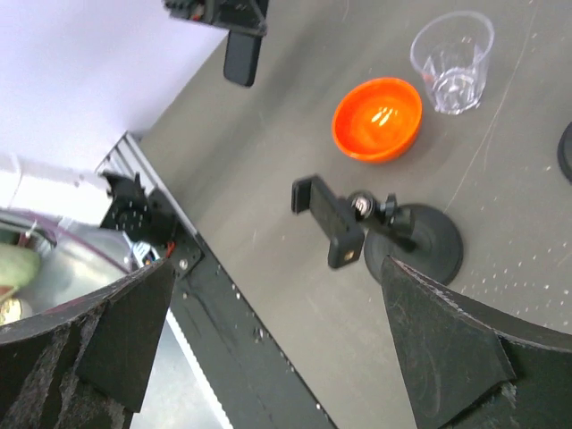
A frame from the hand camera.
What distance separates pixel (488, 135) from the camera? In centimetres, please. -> 42.1
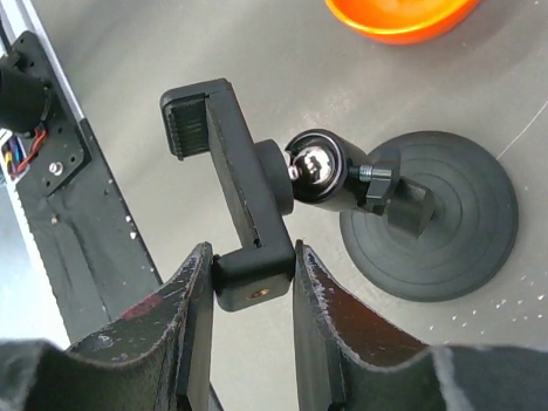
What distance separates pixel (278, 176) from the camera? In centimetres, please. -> 14.4
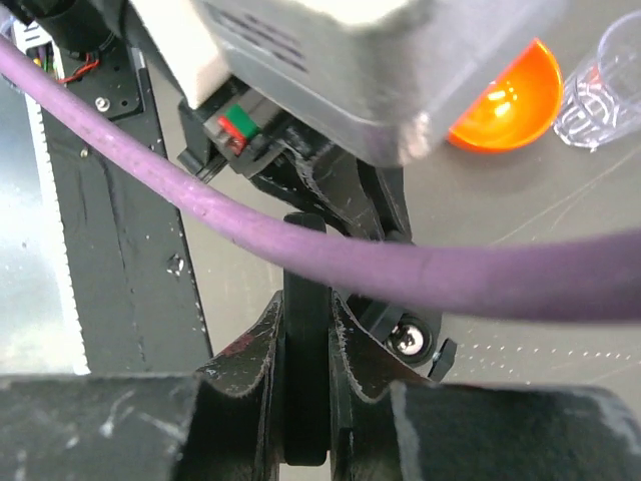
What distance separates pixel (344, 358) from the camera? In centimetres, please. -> 8.4
